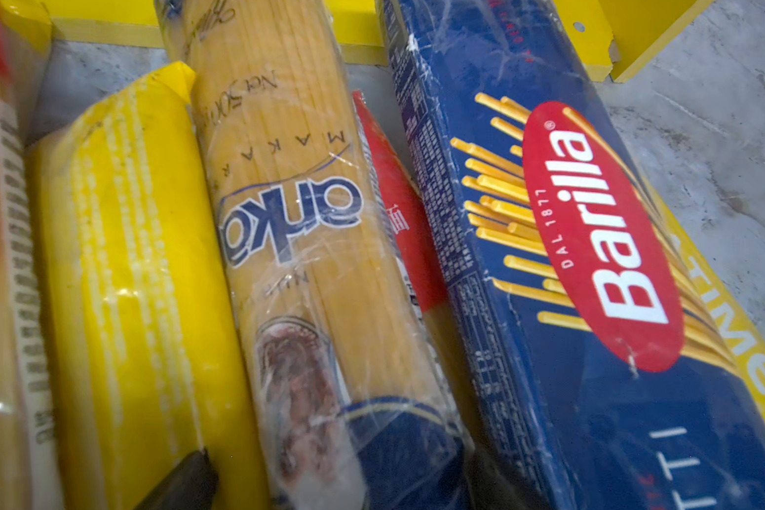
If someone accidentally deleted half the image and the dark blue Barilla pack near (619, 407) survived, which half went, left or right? left
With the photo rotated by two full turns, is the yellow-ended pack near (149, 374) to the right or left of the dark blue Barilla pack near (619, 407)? left
